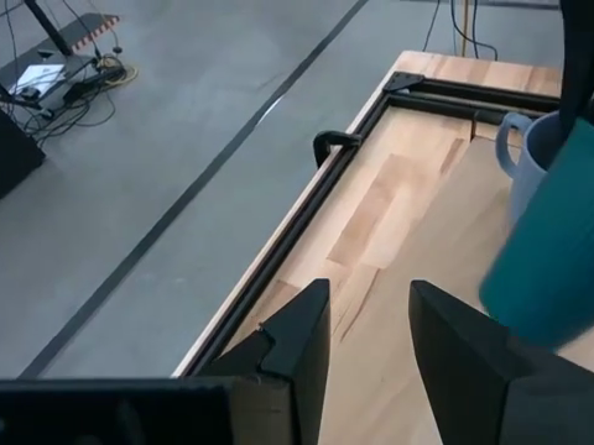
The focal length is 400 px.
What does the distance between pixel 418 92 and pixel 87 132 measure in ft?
8.006

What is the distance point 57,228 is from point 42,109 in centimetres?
108.5

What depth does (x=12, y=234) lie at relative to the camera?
84.43 inches

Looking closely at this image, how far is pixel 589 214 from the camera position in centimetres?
15.7

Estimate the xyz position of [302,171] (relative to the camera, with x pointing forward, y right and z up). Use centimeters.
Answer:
(192.6, 3.1, 24.5)

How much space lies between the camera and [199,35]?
3.112 m

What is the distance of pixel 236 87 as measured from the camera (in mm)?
2562

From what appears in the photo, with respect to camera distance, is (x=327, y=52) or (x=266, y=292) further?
(x=327, y=52)

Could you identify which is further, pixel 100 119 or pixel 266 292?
pixel 100 119

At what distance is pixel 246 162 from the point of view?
6.799 feet

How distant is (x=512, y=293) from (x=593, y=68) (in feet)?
0.374

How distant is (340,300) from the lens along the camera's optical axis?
51.1 cm

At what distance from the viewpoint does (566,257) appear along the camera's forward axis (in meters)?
0.170

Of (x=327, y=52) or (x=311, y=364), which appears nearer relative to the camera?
(x=311, y=364)

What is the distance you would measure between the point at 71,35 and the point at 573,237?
3.712 metres

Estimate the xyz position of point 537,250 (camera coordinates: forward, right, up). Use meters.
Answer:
(0.183, 0.116, -0.014)

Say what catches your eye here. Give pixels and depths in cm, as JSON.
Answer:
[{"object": "grey-blue mug", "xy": [526, 156], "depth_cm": 28.1}]

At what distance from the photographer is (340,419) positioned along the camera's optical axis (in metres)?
0.288
